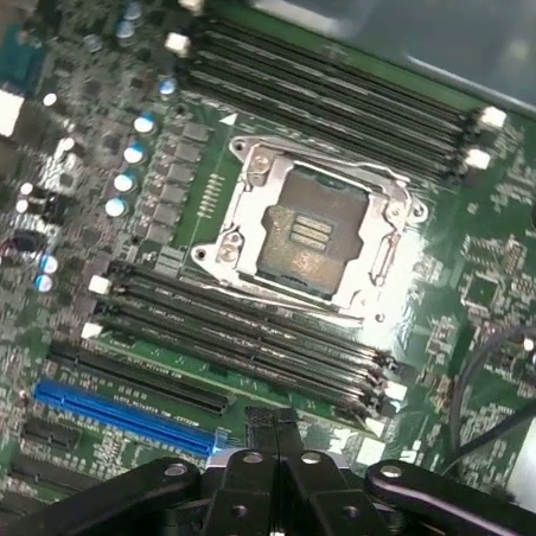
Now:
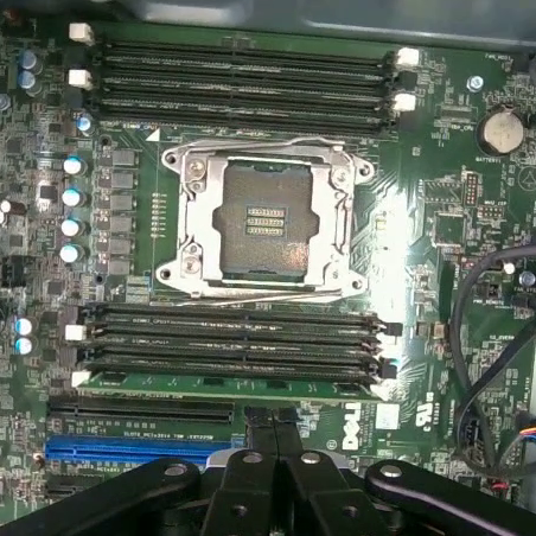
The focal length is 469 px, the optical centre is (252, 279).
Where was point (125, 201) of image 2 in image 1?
[183, 172]
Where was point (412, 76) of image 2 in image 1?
[491, 136]
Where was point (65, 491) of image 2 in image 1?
[42, 436]
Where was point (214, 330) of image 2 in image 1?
[231, 321]
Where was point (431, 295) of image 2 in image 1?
[446, 349]
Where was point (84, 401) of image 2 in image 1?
[85, 354]
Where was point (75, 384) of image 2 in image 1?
[85, 335]
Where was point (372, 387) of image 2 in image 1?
[368, 420]
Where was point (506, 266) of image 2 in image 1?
[527, 341]
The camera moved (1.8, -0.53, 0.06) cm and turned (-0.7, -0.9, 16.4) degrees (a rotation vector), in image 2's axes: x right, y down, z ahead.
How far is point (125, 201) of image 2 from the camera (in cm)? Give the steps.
Match in image 1: (183, 172)
Lens distortion: small
Corrected for the turn = (183, 172) rotated by (0.7, 0.9, -16.4) degrees = (162, 189)
Disparity in x = 162 - 125 = 37 px
Pixels from centre = 162 - 252 = -90 px
Depth = (focal length * move right - pixels from centre * move ahead) / disparity = (469 * 1.8 - (-90) * 0.06) / 37 = (844.2 - (-5.4)) / 37 = 849.6 / 37 = 23.0 cm
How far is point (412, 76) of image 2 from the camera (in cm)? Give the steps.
Match in image 1: (491, 136)
Lens distortion: small
Corrected for the turn = (491, 136) rotated by (0.7, 0.9, -16.4) degrees = (450, 65)
Disparity in x = 450 - 412 = 38 px
Pixels from centre = 450 - 252 = 198 px
Depth = (focal length * move right - pixels from centre * move ahead) / disparity = (469 * 1.8 - 198 * 0.06) / 38 = (844.2 - 11.88) / 38 = 832.32 / 38 = 21.9 cm
